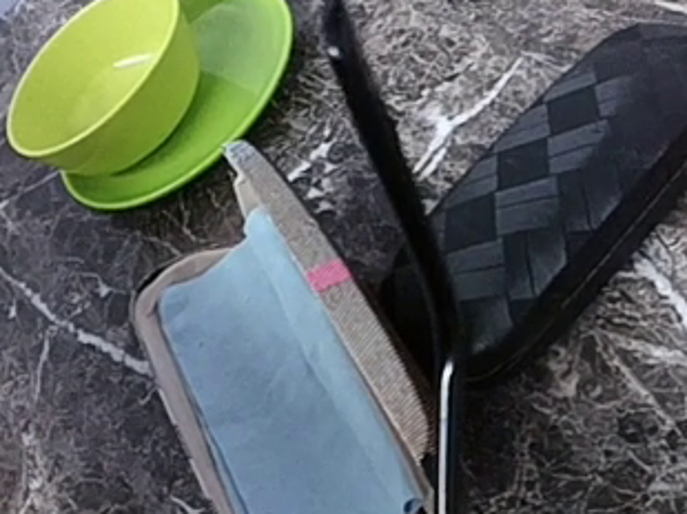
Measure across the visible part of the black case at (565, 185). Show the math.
Actual size ≈ 6.1 cm
Endpoints: (506, 133), (635, 248)
Size in the image = √((635 - 506)² + (248 - 133)²) = 173 px
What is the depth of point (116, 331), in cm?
33.5
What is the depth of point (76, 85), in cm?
37.7
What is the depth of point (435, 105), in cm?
32.2
